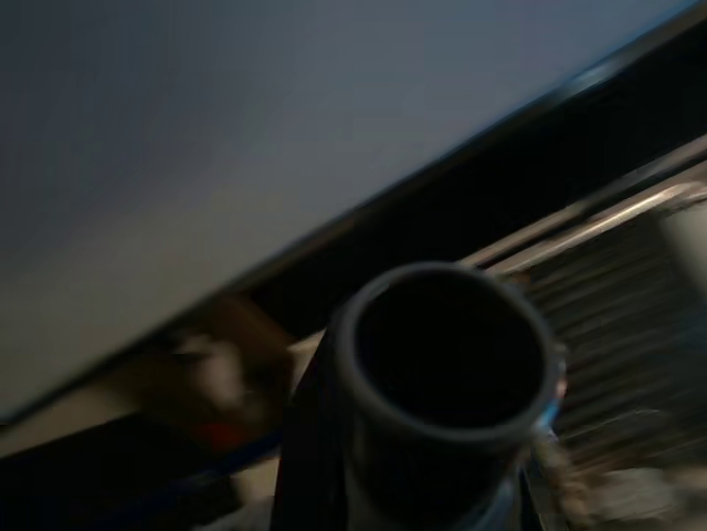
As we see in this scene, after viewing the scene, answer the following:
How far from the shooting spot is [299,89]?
0.248 meters

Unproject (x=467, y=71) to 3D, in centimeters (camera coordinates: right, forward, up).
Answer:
(7.0, 26.8, 11.9)

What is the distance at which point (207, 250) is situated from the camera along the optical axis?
33.6 cm

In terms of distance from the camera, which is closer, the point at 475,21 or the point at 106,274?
the point at 475,21

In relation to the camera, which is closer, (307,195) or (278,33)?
(278,33)

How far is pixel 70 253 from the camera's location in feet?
1.003

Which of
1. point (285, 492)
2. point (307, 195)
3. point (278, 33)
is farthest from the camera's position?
point (307, 195)

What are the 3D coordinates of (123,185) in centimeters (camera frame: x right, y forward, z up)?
(-14.2, 27.1, 5.0)

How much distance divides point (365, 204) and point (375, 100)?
0.297ft

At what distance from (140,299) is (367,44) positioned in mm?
265

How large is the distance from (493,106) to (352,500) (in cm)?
28.3

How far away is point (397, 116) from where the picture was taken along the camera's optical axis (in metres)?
0.281

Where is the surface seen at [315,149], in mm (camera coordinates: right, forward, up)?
(-24, 286, 75)

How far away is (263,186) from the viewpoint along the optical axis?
30.1 centimetres

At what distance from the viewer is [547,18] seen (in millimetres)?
251

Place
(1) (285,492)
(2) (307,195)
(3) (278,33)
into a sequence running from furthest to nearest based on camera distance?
(2) (307,195)
(3) (278,33)
(1) (285,492)

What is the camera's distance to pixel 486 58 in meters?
0.263

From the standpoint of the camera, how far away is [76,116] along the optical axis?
22.9 cm

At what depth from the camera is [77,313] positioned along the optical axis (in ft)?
1.158

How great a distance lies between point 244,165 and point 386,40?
0.372 feet

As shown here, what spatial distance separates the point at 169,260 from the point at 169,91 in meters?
0.142

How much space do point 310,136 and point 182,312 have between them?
210mm

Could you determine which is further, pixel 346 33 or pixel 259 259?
pixel 259 259
